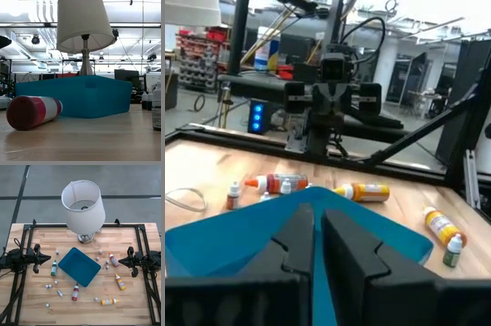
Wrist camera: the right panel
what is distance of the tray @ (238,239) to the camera Approx. 33.4 cm
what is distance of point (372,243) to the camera Approx. 7.6 cm
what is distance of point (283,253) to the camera Approx. 6.7 cm
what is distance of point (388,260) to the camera Approx. 6.8 cm
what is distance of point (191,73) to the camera Approx. 411.2 cm
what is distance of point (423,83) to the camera Approx. 436.1 cm
